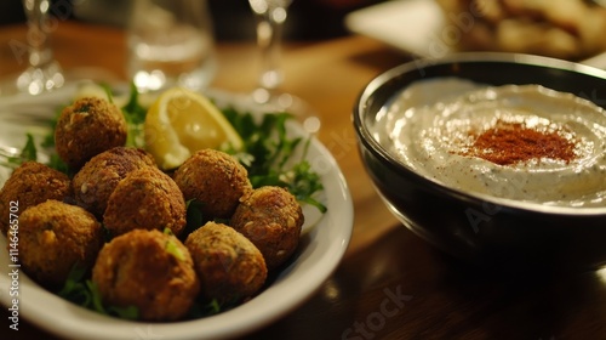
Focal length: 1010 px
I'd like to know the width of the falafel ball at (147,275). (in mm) 44 millimetres.
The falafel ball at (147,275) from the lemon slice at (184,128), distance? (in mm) 141 millimetres.
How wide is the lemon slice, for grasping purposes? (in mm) 47 millimetres.
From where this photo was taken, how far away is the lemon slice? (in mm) 549 millimetres.
